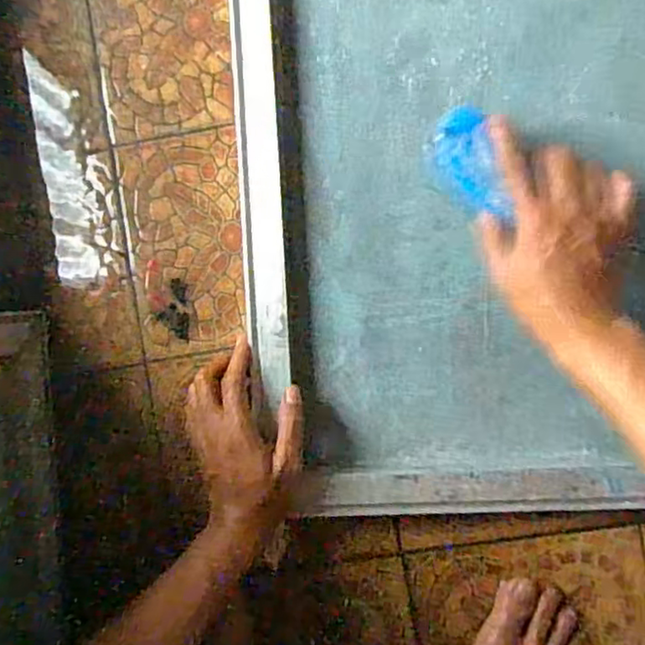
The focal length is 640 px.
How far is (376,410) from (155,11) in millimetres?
410

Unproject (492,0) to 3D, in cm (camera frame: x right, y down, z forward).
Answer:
(14.7, -28.4, 55.2)

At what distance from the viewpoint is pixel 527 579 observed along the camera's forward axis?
54.9 centimetres

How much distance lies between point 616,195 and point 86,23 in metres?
0.47

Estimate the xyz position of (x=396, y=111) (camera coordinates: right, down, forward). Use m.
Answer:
(0.063, -0.186, 0.551)

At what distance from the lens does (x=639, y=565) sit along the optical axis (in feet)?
1.80

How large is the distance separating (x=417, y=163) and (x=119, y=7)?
0.31m

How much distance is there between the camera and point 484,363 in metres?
0.55

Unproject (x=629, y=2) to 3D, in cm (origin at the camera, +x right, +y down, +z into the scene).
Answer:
(26.1, -27.7, 54.4)

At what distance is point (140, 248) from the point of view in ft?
1.86

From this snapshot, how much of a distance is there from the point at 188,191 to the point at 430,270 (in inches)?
8.85

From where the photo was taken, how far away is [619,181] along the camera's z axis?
470 millimetres

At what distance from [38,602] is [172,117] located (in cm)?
41.5

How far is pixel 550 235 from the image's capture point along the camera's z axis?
0.45m

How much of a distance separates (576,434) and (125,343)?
39.7cm

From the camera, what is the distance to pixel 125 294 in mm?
573

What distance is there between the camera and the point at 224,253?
564mm

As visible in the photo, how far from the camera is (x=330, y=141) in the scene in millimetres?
553
